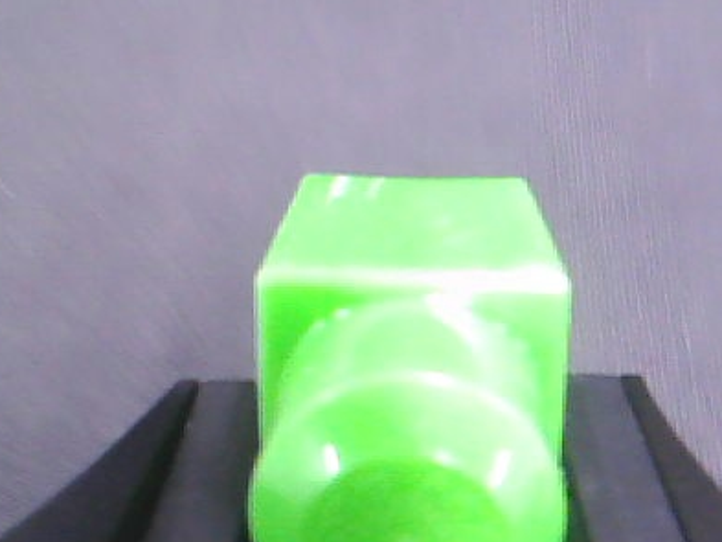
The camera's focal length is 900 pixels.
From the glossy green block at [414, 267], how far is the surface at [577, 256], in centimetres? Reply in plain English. Just about 21.8 cm.
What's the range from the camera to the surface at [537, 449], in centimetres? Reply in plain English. Maybe 8.7 cm.
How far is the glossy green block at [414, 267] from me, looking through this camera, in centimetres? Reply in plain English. The glossy green block at [414, 267] sits about 9.6 cm away.
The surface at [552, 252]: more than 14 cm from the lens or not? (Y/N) N
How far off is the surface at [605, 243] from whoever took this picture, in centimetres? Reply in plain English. Around 30.7 cm.
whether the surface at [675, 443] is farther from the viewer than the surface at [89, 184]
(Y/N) N
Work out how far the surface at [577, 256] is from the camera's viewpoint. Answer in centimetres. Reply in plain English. The depth is 30.4 cm.
